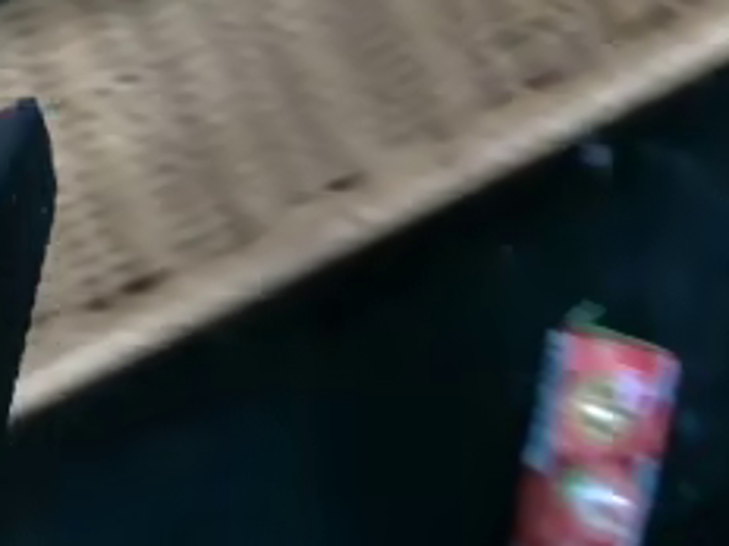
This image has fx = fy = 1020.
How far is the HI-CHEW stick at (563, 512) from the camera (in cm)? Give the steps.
True size ≈ 3.3 cm
Edge pixels: (519, 503), (642, 529)
Size in the image = √((642 - 519)² + (529 - 503)²) = 126 px
Depth = focal length × true size / size in the image = 1020 × 3.3 / 126 = 26.7 cm
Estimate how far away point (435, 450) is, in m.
0.284
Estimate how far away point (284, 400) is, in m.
0.281
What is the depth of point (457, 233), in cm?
28.9
